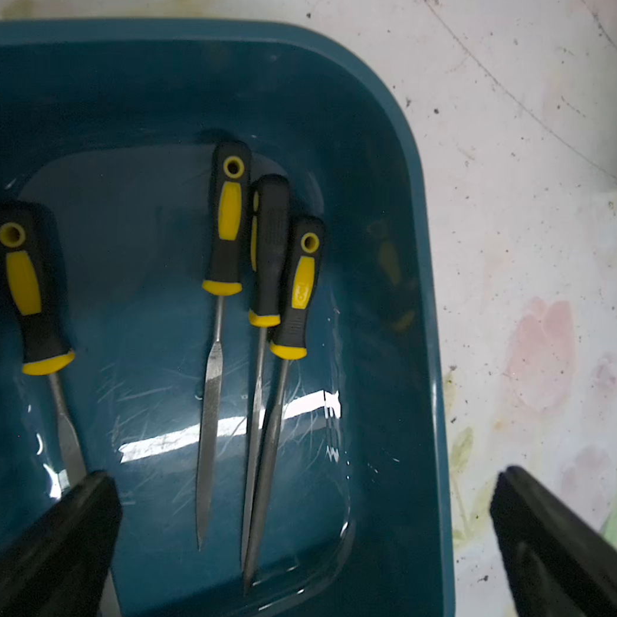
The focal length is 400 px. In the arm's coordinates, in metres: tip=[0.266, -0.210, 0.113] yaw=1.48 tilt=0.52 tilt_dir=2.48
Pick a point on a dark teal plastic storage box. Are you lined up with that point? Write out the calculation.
Dark teal plastic storage box: pixel (416, 240)
Where the gripper would land: (246, 373)
Error right in the picture ~ 0.049 m
Error up in the picture ~ 0.058 m
Picture right, in the arm's axes = (cos(yaw), sin(yaw)) = (cos(1.48), sin(1.48)) = (0.091, 0.996)
Picture up, in the arm's axes = (-sin(yaw), cos(yaw)) = (-0.996, 0.091)
Move = error right * picture right + error up * picture up = 0.049 * (0.091, 0.996) + 0.058 * (-0.996, 0.091) = (-0.053, 0.054) m
Goal = tip + move = (0.266, -0.210) + (-0.053, 0.054) = (0.213, -0.156) m
Distance to move = sqrt((-0.053)**2 + 0.054**2) = 0.076 m
Lined up (within 0.02 m)? 0.076 >= 0.02, so no
